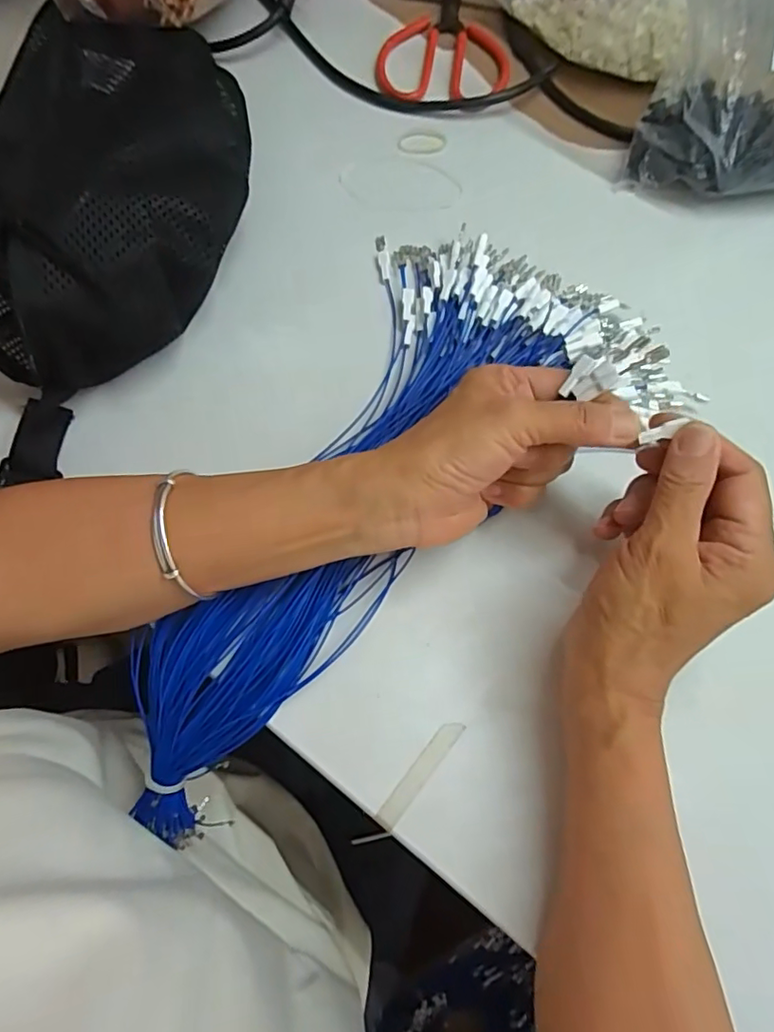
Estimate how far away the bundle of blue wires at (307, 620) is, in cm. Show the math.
Edge pixels: (132, 809), (670, 355)
Real span ≈ 40.1 cm
Span in the image = √((670 − 132)² + (809 − 355)²) = 704 px
Focal length ≈ 560 px
Distance from the camera = focal length × real span ÷ span in the image = 560 × 40.1 ÷ 704 = 31.9 cm
